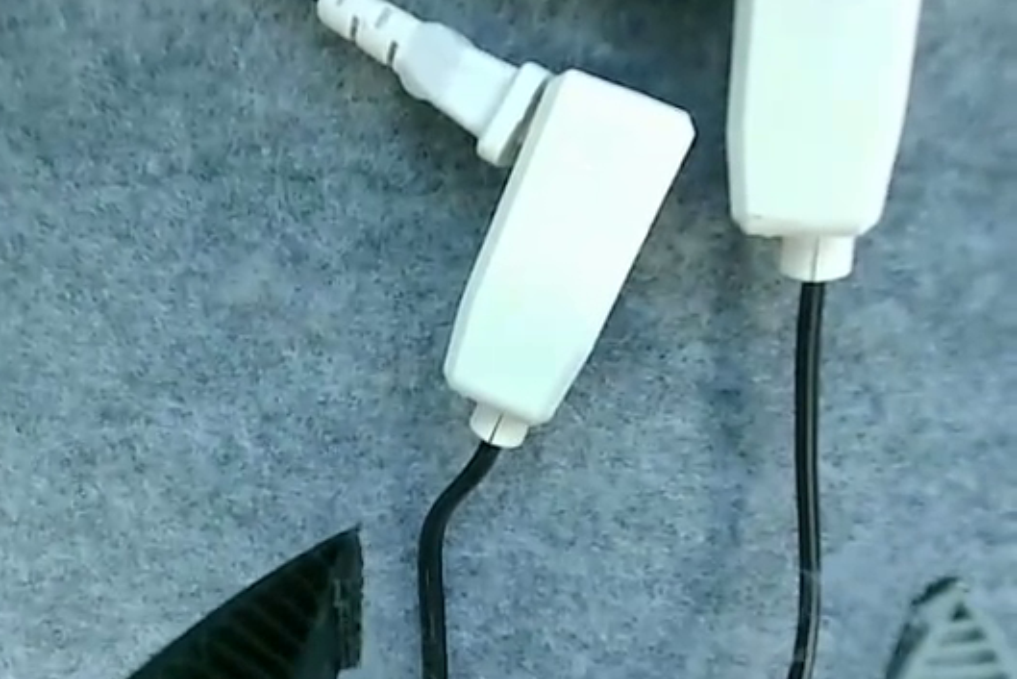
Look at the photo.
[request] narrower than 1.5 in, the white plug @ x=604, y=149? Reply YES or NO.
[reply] YES
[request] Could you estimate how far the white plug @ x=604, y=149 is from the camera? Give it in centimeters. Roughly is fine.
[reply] 13 cm
